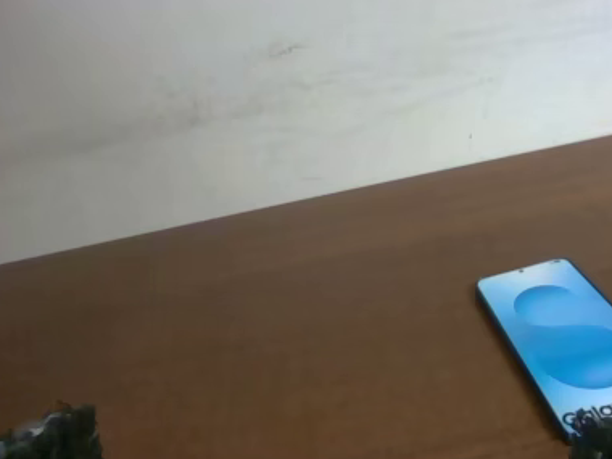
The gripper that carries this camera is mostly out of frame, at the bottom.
Q1. For the phone, what's the left/right correction for the gripper?
A1. 5.8 inches to the right

Q2. Along the direction of approach, how far does the phone lie ahead of the tips?
A2. 6.7 inches

